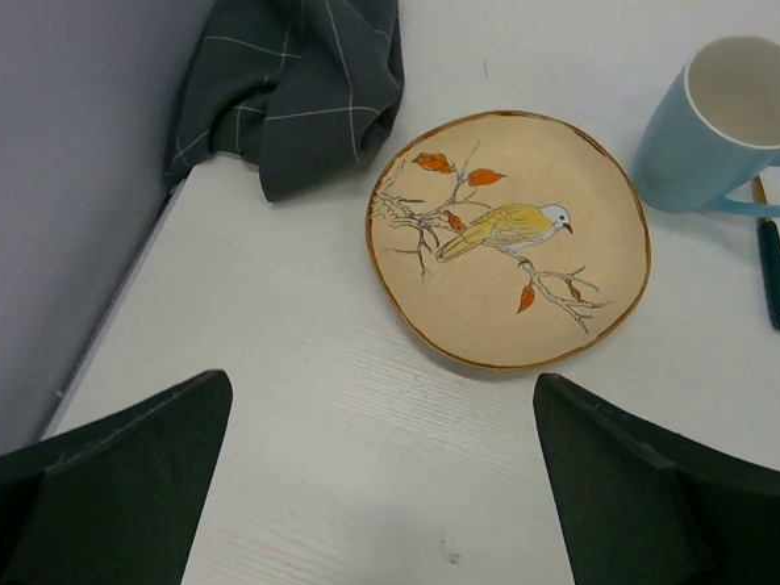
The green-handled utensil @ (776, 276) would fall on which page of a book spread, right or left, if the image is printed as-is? Right
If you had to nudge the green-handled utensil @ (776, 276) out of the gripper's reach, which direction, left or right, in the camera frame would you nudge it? Right
